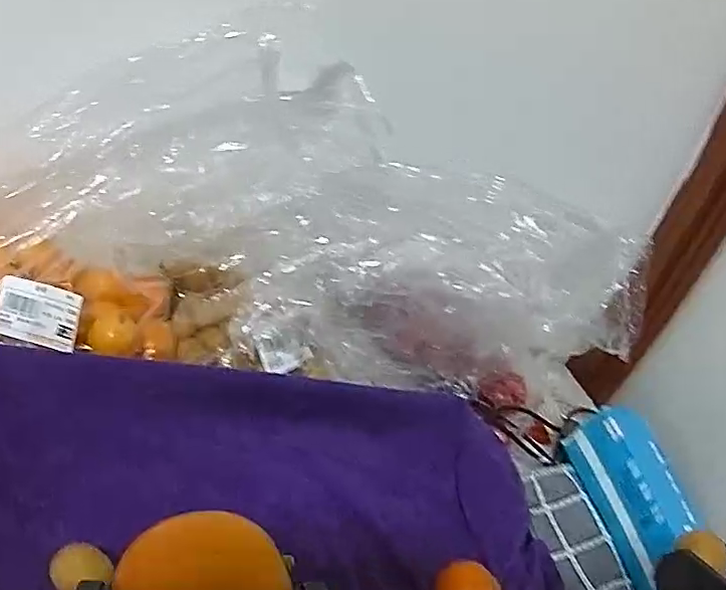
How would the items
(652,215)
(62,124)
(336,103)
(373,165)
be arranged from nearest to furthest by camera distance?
1. (62,124)
2. (373,165)
3. (336,103)
4. (652,215)

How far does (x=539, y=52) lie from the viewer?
0.498 meters

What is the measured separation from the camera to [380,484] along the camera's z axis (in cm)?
38.4

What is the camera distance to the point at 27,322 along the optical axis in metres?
0.330

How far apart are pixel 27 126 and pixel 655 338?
2.286 feet

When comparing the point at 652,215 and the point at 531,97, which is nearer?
the point at 531,97

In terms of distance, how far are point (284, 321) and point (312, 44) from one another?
0.660ft

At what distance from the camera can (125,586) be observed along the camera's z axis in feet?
0.311

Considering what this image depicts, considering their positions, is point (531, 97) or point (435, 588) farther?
point (531, 97)

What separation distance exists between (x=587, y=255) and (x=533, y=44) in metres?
0.219

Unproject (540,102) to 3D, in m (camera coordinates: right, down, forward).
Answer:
(0.166, -0.178, 0.528)

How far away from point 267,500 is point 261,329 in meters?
0.111

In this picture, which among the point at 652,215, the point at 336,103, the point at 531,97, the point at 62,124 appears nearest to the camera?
the point at 62,124

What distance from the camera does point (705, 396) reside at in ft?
2.122

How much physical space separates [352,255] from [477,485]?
174 mm

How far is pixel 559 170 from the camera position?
58.4cm

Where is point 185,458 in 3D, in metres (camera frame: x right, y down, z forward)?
(-0.098, 0.090, 0.324)

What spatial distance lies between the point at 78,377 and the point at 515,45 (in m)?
0.425

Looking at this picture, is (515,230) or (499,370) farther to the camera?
(499,370)

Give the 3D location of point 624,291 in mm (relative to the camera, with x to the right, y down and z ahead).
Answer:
(254, -15, 564)

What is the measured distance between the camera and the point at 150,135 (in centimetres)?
34.9

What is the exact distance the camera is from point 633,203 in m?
0.657

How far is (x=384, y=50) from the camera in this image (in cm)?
44.6
